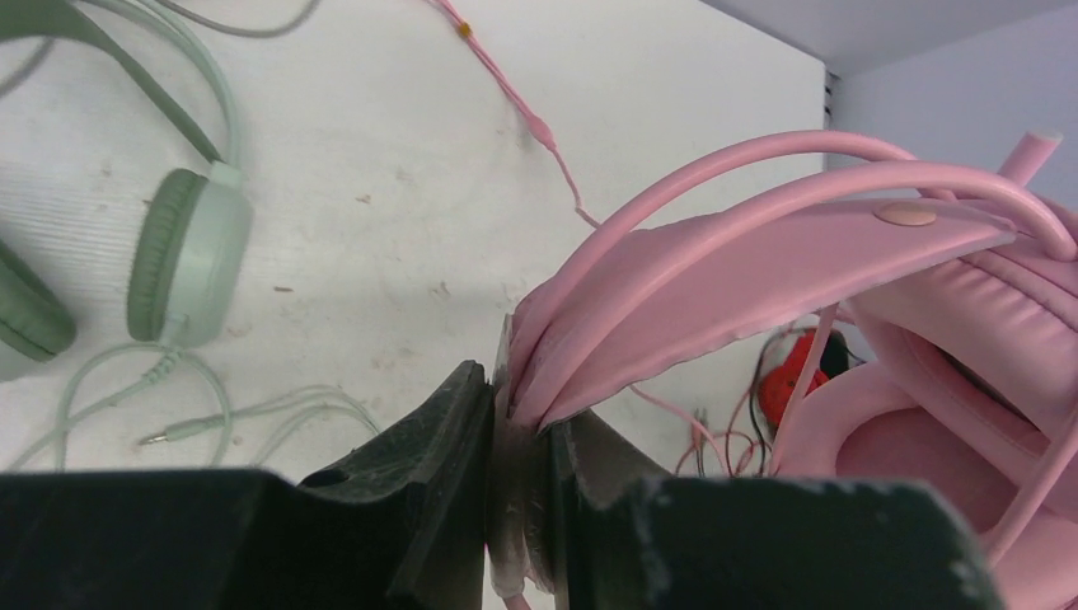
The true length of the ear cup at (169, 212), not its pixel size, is 96 millimeters.
